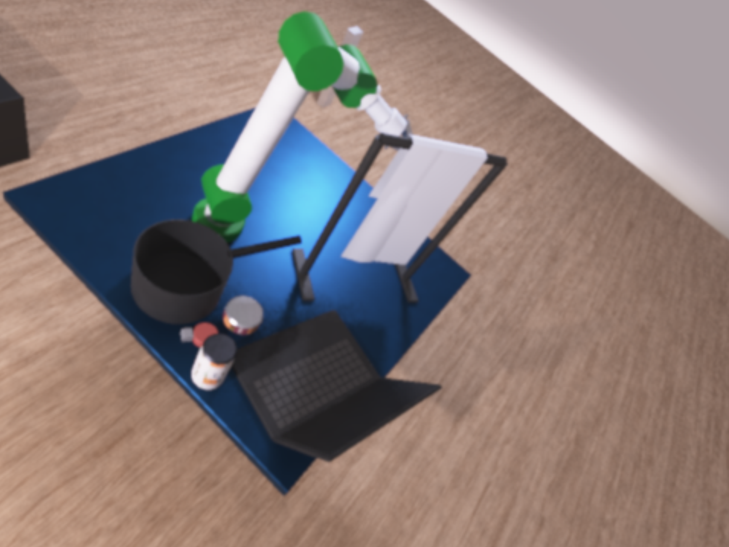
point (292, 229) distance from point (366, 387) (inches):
19.2
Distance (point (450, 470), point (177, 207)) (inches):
56.2
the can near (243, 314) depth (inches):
42.3
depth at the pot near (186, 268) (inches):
43.9
